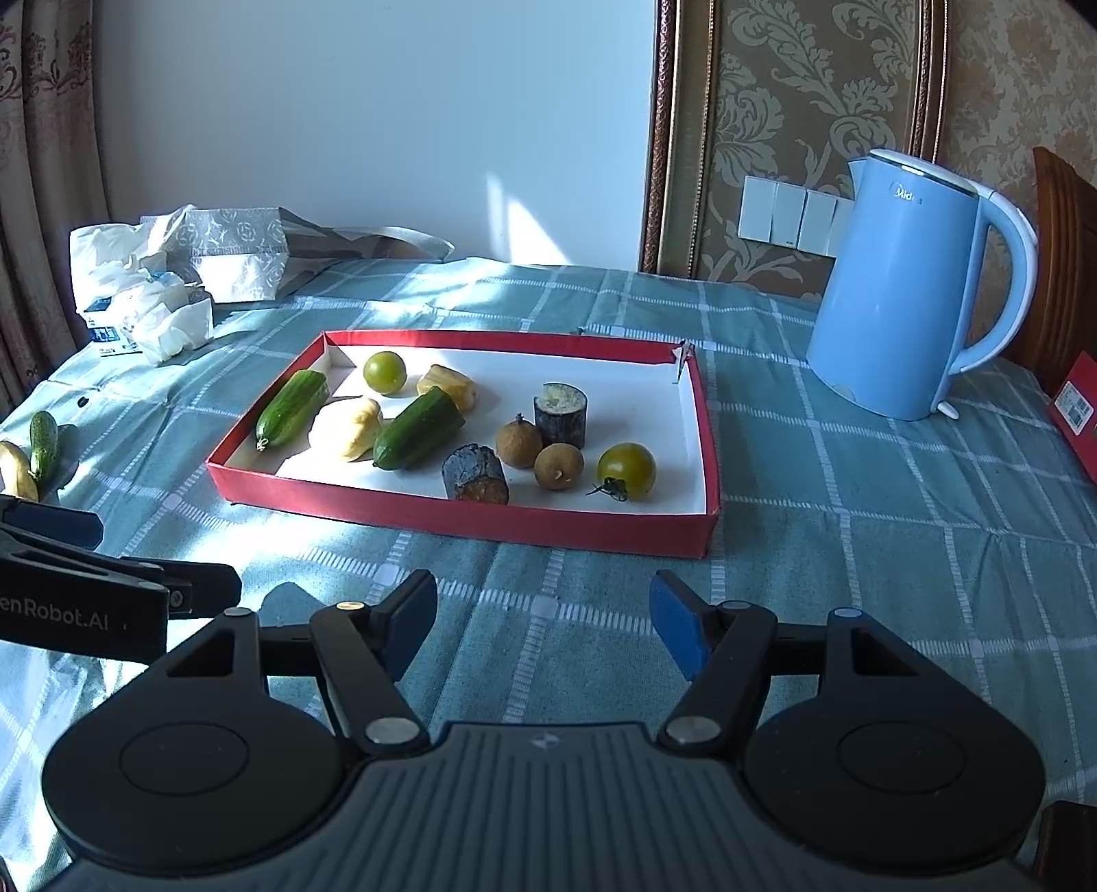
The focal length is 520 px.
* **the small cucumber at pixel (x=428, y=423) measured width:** 3.2 cm
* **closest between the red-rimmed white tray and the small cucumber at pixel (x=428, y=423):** the small cucumber
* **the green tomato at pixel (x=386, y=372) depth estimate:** 37.9 cm
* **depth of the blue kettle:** 36.1 cm
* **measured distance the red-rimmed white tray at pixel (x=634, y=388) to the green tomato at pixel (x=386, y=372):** 19.4 cm
